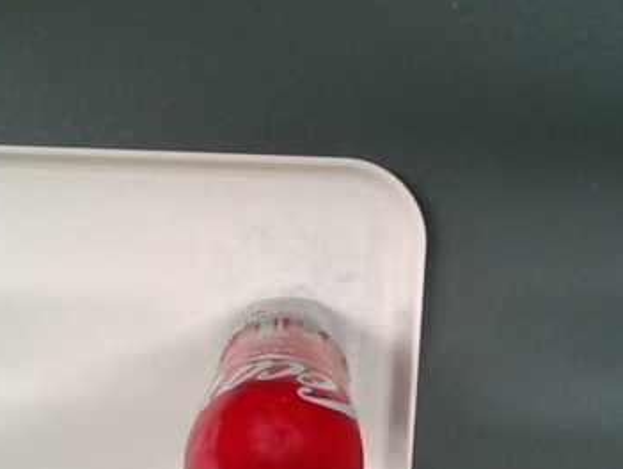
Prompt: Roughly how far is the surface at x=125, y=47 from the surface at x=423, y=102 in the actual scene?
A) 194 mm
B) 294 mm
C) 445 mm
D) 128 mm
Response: D

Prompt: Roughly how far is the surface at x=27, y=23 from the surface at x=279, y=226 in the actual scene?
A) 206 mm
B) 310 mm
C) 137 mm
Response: C

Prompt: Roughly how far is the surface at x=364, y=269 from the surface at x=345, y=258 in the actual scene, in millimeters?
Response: 10 mm

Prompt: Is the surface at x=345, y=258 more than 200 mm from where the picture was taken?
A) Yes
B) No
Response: A

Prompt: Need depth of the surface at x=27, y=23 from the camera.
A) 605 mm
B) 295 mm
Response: B

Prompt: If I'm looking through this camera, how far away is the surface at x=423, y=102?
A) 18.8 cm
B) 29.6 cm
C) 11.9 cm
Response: B

